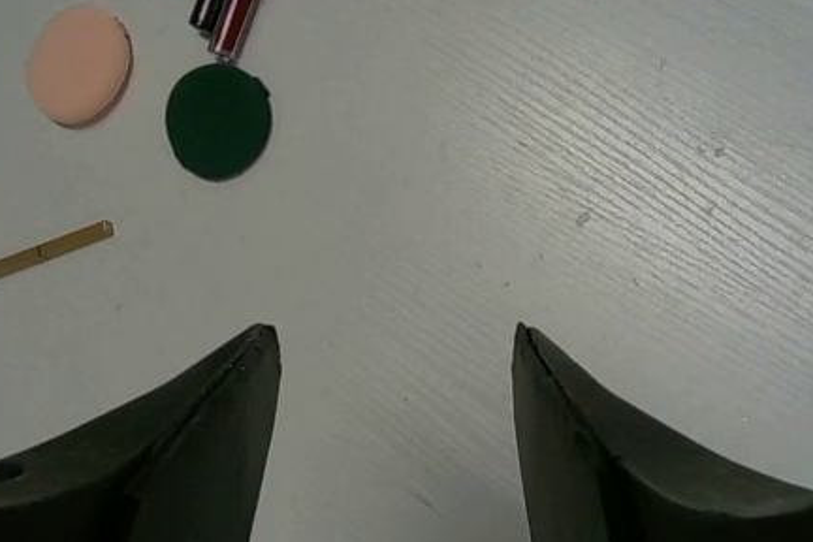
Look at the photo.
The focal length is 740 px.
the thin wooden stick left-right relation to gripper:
left
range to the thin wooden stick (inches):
13.9
